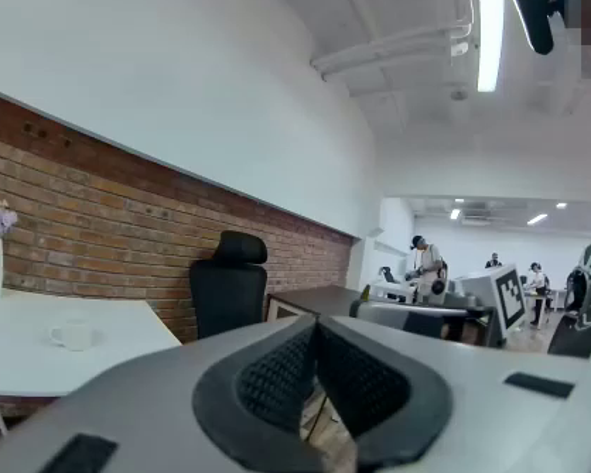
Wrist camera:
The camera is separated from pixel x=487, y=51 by 97.9 centimeters.
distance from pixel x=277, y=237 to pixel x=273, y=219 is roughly 16.8 centimeters
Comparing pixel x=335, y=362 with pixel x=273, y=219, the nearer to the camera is pixel x=335, y=362.
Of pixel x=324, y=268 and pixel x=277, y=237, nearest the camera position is pixel x=277, y=237.
